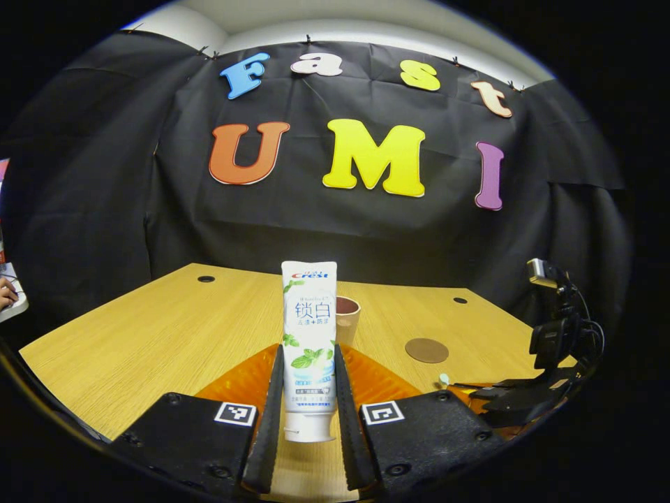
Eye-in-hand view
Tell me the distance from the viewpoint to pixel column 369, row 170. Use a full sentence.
The distance between the lens and pixel column 369, row 170 is 0.658 m.

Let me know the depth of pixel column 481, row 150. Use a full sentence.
In this image, the depth of pixel column 481, row 150 is roughly 0.634 m.

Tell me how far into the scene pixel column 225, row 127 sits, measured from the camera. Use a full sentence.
Seen from the camera, pixel column 225, row 127 lies at a depth of 0.633 m.

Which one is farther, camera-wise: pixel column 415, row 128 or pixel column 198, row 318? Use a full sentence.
Out of pixel column 415, row 128 and pixel column 198, row 318, the one further from the camera is pixel column 415, row 128.

